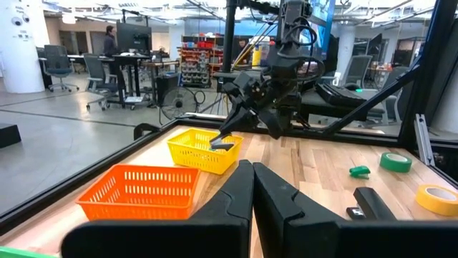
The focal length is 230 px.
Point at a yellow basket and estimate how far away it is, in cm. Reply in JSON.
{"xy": [193, 155], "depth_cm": 53.1}
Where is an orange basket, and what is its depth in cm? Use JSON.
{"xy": [139, 192], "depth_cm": 41.8}
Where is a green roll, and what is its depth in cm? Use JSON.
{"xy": [395, 162], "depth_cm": 58.4}
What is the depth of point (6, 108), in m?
3.43
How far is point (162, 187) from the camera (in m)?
0.42
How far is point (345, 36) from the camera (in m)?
3.68
